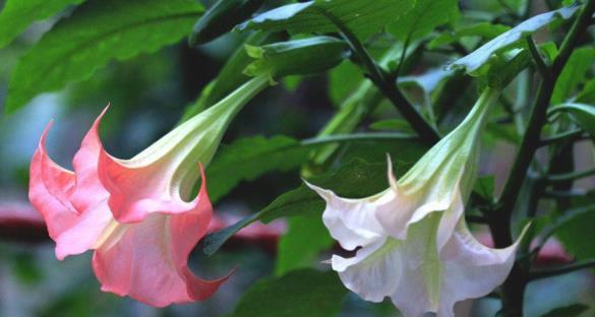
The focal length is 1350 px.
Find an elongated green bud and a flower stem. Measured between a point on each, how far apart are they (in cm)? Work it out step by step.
Elongated green bud: pixel (296, 57), depth ≈ 106.6 cm
Flower stem: pixel (387, 84), depth ≈ 113.2 cm
Offset in the image plane ≈ 7.8 cm
Depth offset = 113.2 − 106.6 = 6.6 cm
Total distance = √(offset in the image plane² + depth offset²) = √(7.8² + 6.6²) = 10.2 cm
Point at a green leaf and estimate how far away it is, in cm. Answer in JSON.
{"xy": [309, 199], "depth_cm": 103.1}
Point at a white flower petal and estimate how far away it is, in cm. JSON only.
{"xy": [353, 217], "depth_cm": 91.1}
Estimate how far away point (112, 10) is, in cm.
125.0
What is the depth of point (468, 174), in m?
0.966
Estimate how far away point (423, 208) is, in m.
0.920
